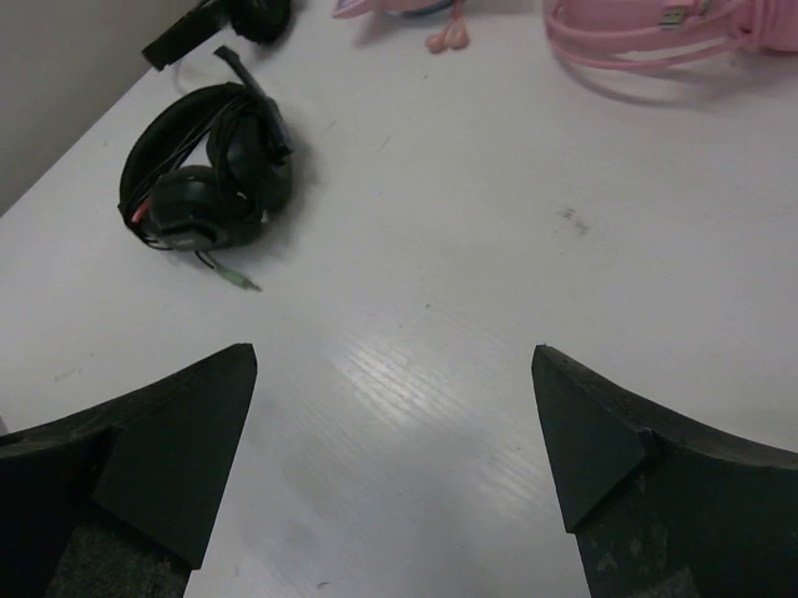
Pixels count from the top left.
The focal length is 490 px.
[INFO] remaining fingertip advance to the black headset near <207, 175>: 21.3 cm
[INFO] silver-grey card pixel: Not found
